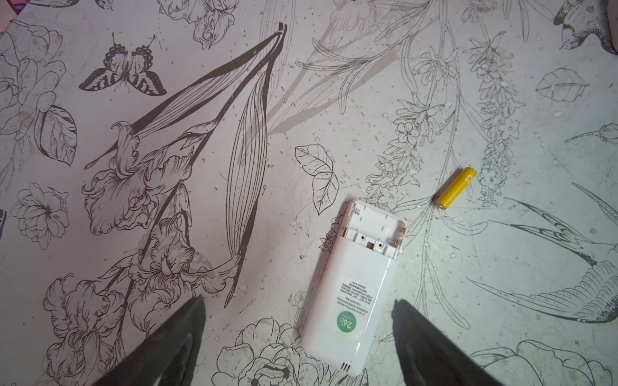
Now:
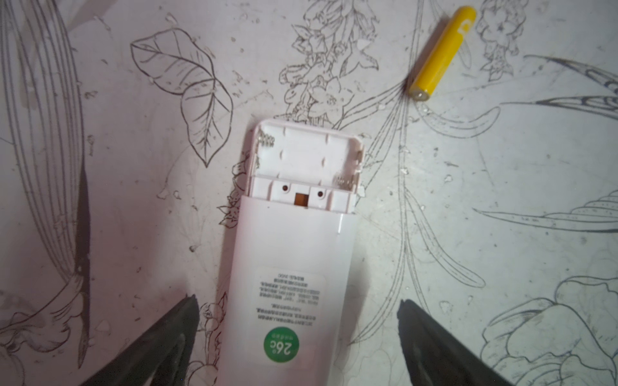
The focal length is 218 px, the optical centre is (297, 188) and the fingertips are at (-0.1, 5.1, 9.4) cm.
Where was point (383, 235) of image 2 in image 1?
[409, 279]
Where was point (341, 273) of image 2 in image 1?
[385, 291]
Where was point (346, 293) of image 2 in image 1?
[384, 307]
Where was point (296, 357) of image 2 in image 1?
[352, 331]
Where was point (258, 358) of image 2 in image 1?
[332, 326]
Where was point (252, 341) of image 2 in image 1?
[331, 315]
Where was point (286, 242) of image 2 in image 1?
[359, 265]
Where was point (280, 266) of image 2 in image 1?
[354, 277]
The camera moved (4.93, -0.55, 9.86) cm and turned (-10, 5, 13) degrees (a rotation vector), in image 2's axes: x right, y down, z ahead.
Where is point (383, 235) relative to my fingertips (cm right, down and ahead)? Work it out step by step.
Match in image 1: (409, 279)
Lens distortion: small, but non-square pixels can throw off triangulation
Depth ≈ 11.5 cm
Right of the camera ≈ 4.6 cm
Down from the camera ≈ 2.3 cm
Offset = (right, down, depth) - fingertips = (4.6, 2.3, 11.5) - (-0.1, 5.1, 9.4) = (4.7, -2.8, 2.1) cm
Would the fingertips close on that exact spot? no
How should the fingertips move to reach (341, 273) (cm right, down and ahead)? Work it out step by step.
Match in image 1: (385, 291)
Lens distortion: small, but non-square pixels can throw off triangulation
Depth ≈ 9.8 cm
Right of the camera ≈ 2.0 cm
Down from the camera ≈ 3.6 cm
Offset = (right, down, depth) - fingertips = (2.0, 3.6, 9.8) - (-0.1, 5.1, 9.4) = (2.1, -1.5, 0.4) cm
Would the fingertips close on that exact spot? maybe
